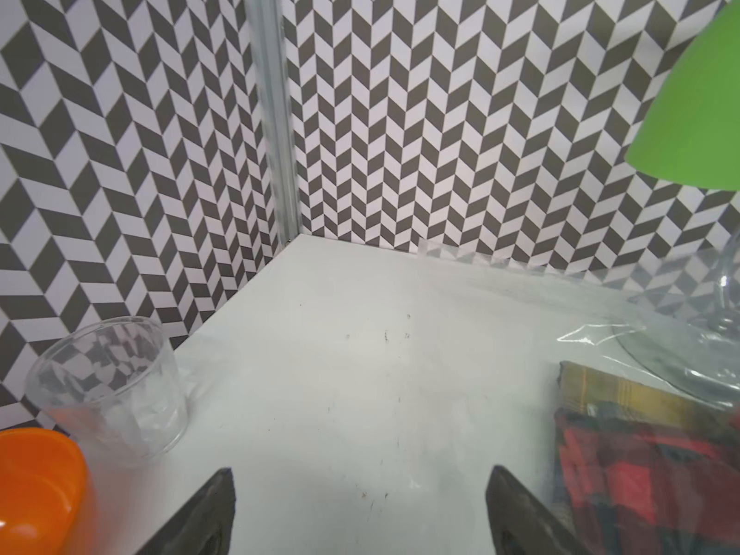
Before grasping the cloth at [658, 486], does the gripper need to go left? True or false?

False

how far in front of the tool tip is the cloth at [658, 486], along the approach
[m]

The cloth at [658, 486]: 0.066 meters.

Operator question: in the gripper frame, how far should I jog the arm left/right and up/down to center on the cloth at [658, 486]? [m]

You'd move 0.219 meters to the right and 0.118 meters down.

